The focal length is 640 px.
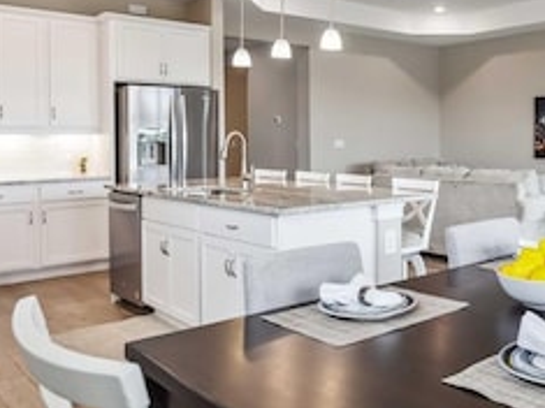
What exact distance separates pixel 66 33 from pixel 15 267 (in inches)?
79.6

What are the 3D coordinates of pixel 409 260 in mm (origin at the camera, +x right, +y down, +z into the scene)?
(942, 384, 4358)

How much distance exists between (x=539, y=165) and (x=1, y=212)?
242 inches

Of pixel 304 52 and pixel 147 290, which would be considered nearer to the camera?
pixel 147 290

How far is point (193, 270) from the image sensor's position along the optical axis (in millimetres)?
4006

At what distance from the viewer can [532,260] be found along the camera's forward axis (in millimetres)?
1545

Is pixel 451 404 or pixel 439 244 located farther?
pixel 439 244

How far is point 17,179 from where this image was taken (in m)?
6.04

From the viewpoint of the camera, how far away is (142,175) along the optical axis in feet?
20.8

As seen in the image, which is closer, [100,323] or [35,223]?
[100,323]

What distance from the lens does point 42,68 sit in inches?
241

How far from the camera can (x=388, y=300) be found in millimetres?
1660

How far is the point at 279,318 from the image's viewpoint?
1692mm

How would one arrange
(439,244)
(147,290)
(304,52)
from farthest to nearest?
(304,52) → (439,244) → (147,290)

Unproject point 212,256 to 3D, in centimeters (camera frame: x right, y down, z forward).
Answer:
(-29, 27, 381)

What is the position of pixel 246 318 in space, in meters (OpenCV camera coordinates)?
(-0.04, 0.28, 1.71)

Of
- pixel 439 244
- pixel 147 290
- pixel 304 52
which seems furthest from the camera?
pixel 304 52

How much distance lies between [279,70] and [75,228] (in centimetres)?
417

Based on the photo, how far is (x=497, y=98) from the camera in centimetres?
881

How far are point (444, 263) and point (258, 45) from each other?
4627mm

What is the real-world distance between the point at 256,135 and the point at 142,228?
5212 mm

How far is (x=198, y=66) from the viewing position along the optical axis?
6587 mm

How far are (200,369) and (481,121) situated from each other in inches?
334
